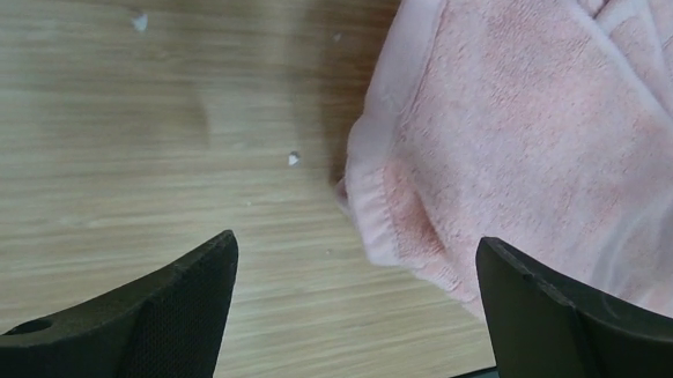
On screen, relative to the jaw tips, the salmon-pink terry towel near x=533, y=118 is higher.
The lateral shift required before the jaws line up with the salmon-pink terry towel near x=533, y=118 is 74mm right.
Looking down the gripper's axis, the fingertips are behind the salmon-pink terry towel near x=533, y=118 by 67mm.
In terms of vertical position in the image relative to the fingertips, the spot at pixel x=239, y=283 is further down.
